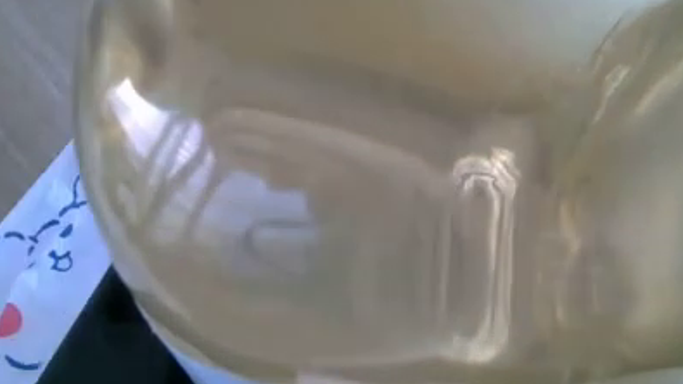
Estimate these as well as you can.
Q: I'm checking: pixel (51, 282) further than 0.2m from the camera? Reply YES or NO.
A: NO.
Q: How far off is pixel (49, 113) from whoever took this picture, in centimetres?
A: Around 32.5cm.
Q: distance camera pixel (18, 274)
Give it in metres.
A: Around 0.151m.
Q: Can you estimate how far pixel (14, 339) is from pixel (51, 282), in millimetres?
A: Around 16mm.
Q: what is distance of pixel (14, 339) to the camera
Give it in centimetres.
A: Around 13.7cm.
